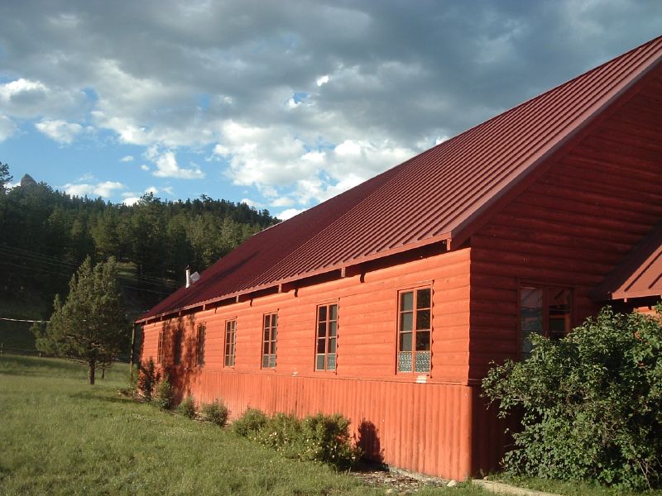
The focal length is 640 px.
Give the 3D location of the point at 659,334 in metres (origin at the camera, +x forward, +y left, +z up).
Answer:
(8.08, -4.13, -1.09)

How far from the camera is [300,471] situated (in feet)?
31.7

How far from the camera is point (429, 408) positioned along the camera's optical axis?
32.8 feet

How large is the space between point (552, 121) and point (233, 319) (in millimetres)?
11433

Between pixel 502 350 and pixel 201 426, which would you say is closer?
pixel 502 350

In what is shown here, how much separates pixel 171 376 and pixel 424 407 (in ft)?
58.1

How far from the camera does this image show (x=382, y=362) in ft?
37.8

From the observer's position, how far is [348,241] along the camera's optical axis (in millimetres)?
14234

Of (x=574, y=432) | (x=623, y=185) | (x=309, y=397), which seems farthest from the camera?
(x=309, y=397)

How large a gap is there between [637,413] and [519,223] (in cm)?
348

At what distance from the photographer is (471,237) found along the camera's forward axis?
384 inches

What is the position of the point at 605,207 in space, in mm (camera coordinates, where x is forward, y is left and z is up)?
(11211, -4794, 701)

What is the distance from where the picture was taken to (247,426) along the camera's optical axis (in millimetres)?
14070

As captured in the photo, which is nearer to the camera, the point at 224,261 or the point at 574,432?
the point at 574,432

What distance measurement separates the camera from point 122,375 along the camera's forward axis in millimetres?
47375

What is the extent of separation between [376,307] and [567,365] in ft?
14.2

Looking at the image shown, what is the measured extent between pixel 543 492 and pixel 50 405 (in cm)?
1584

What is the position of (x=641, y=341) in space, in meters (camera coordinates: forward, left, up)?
(8.22, -3.98, -1.19)

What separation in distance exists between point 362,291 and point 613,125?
5.54 meters

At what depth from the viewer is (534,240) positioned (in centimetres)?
1036

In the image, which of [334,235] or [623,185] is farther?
[334,235]

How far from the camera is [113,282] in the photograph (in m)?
36.5

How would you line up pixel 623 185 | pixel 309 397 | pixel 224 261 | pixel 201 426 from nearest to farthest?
pixel 623 185 → pixel 309 397 → pixel 201 426 → pixel 224 261
